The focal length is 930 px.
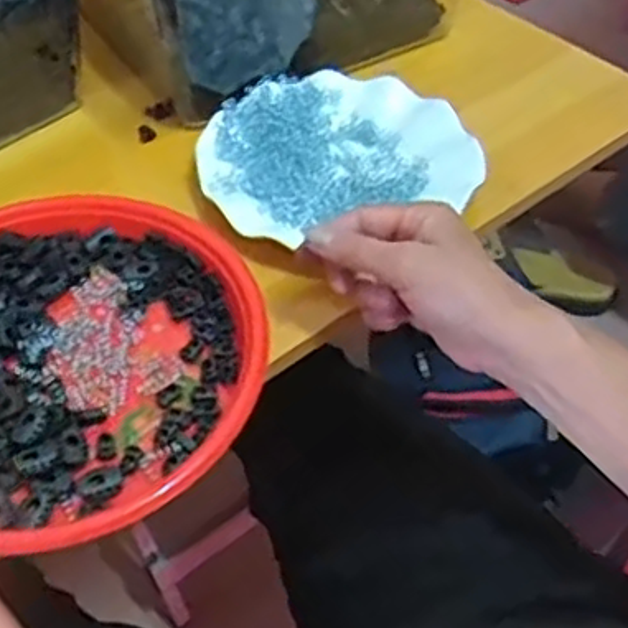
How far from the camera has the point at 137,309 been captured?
1.824 feet

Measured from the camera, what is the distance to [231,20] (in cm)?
69.5

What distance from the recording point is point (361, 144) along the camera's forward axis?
65.3 centimetres

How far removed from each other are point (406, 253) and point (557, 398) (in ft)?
0.340

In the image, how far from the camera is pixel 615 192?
1.117 metres

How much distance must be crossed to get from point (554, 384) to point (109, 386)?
23.7 cm

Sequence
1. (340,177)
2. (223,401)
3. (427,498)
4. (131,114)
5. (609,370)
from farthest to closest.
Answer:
(131,114)
(340,177)
(427,498)
(223,401)
(609,370)

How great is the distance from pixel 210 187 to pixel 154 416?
173 mm

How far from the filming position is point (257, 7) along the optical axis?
0.676m

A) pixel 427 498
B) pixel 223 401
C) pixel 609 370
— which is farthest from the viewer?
pixel 427 498

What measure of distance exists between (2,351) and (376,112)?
314mm

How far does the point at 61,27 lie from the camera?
2.141 feet

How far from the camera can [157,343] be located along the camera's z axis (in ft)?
1.771

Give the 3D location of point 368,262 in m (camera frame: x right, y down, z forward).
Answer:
(0.028, -0.028, 0.489)

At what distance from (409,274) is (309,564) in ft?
0.749

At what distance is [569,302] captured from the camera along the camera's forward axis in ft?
3.963

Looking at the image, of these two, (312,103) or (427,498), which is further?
(312,103)

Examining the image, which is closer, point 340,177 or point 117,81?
point 340,177

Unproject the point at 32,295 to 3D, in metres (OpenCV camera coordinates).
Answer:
(-0.171, -0.012, 0.555)

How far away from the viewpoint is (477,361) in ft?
1.607

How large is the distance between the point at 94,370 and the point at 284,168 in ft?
0.641

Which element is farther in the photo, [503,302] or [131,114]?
[131,114]

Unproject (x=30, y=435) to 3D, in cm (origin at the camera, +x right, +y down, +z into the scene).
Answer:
(-14.7, 6.2, 48.1)
